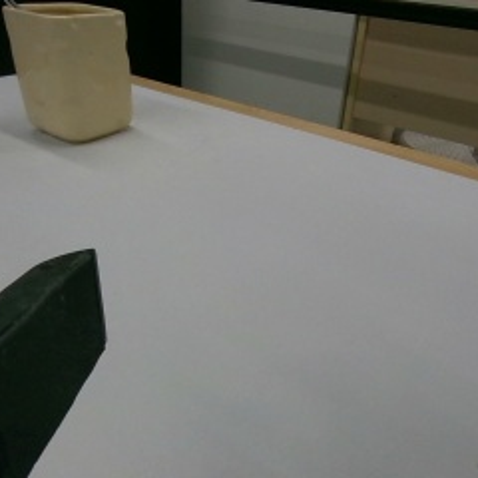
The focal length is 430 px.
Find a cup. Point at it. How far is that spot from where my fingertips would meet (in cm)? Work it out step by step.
Where the fingertips would meet: at (296, 264), depth ≈ 11.2 cm
Cup: at (68, 36), depth ≈ 35.3 cm
Ahead = object depth − fingertip depth = 35.3 − 11.2 = 24.1 cm
Right of the fingertips ≈ -16.8 cm
Down from the fingertips ≈ -17.2 cm
Total distance = √(ahead² + right² + down²) = √(24.1² + (-16.8)² + (-17.2)²) = 34.0 cm
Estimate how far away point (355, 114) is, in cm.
154.0
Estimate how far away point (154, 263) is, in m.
0.258
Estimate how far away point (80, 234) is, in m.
0.280
